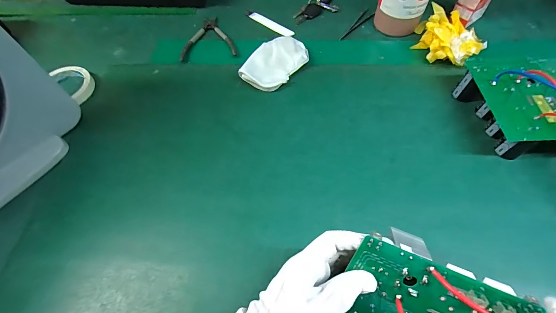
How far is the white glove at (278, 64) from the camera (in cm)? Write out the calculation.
Edges: (251, 85), (298, 39)
Real size across the line of sight ≈ 12.0 cm
Size in the image = √((298 - 251)² + (85 - 39)²) = 66 px
Focal length ≈ 270 px
Distance from the camera = focal length × real size / size in the image = 270 × 12.0 / 66 = 49.1 cm
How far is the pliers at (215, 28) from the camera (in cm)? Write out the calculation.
Edges: (180, 54), (237, 54)
Real size across the line of sight ≈ 11.8 cm
Size in the image = 237 - 180 = 57 px
Distance from the camera = focal length × real size / size in the image = 270 × 11.8 / 57 = 55.9 cm
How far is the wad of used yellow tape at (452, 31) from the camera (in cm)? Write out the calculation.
Edges: (423, 21), (477, 54)
Real size across the line of sight ≈ 11.4 cm
Size in the image = √((477 - 423)² + (54 - 21)²) = 63 px
Distance from the camera = focal length × real size / size in the image = 270 × 11.4 / 63 = 48.9 cm
